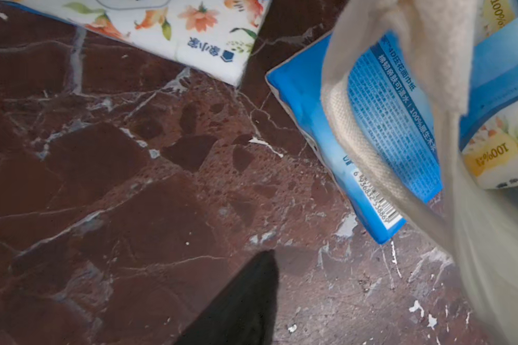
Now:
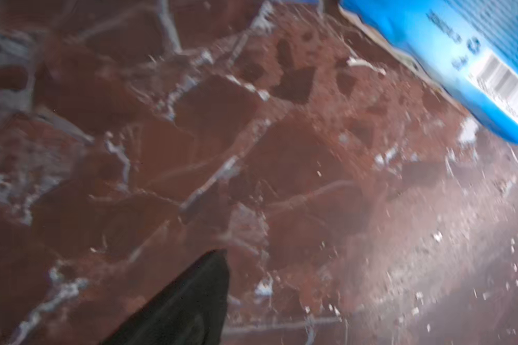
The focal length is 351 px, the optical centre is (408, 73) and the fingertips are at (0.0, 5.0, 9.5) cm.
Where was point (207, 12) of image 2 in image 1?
[122, 63]
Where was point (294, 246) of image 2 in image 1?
[135, 317]
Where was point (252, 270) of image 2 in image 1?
[76, 339]
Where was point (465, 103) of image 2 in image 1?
[350, 199]
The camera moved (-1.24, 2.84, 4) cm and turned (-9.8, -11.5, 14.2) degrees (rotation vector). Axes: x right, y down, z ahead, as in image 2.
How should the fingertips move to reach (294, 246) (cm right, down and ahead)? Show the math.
Same point in image 1: (135, 317)
Lens distortion: small
Corrected for the turn = (135, 317) rotated by (9.8, 11.5, -14.2) degrees = (299, 257)
Disparity in y = 257 − 246 = 11 px
Pixels from centre = 257 − 73 = 184 px
Depth = (focal length × move down − pixels from centre × move ahead) / disparity = (351 × 2.84 − 184 × 4) / 11 = (996.84 − 736) / 11 = 260.84 / 11 = 23.7 cm
Right of the camera ≈ -7.8 cm
Down from the camera ≈ 10.9 cm
Offset = (right, down, depth) − fingertips = (-7.8, 10.9, 23.7) − (0.0, 5.0, 9.5) = (-7.8, 5.9, 14.2) cm
Between the fingers? no
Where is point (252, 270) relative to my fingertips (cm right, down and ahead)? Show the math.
Same point in image 1: (76, 339)
Lens distortion: small, but non-square pixels can throw off triangulation
Estimated depth ≈ 23.0 cm
Right of the camera ≈ -10.3 cm
Down from the camera ≈ 12.1 cm
Offset = (right, down, depth) − fingertips = (-10.3, 12.1, 23.0) − (0.0, 5.0, 9.5) = (-10.3, 7.1, 13.5) cm
Between the fingers? no
